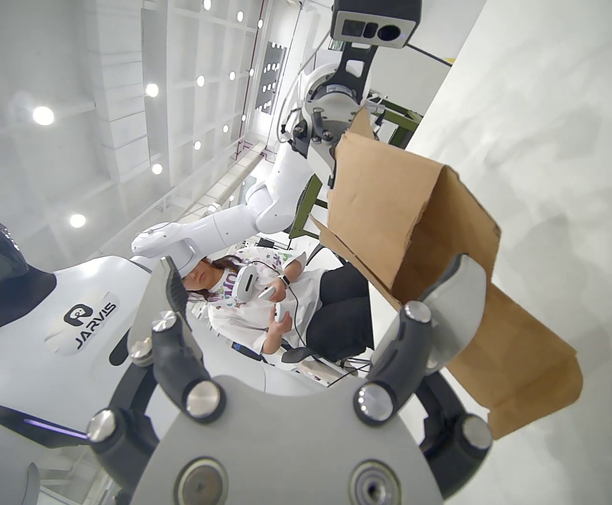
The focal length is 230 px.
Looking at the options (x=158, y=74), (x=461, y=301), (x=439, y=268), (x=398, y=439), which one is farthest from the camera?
(x=158, y=74)

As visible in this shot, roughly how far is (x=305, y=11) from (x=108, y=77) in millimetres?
4226

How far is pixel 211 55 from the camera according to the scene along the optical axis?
15.155ft

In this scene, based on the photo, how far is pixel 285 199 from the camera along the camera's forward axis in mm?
495

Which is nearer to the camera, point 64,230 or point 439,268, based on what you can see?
point 439,268

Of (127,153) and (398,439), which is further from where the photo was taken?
(127,153)

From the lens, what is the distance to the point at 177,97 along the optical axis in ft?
14.493

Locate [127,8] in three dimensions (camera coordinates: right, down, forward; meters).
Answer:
(-2.705, -3.588, 3.088)

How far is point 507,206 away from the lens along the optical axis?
0.775ft

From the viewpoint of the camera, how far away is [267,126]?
6.347 m

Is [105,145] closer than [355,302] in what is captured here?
No

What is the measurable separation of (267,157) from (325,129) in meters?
6.750

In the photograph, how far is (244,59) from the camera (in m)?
5.459

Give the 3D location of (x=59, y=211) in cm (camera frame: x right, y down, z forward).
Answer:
(-394.3, -47.2, 340.7)

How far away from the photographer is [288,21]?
4.981 meters

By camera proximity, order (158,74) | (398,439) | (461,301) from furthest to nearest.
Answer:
1. (158,74)
2. (461,301)
3. (398,439)

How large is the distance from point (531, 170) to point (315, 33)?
645.3 centimetres

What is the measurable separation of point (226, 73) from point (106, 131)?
3.028 meters

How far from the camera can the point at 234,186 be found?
6156 mm

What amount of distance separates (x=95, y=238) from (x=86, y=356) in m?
5.260

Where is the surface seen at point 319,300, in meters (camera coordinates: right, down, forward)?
(0.070, 0.249, 0.952)

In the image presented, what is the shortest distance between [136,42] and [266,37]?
122.48 inches

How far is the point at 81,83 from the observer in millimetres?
3098
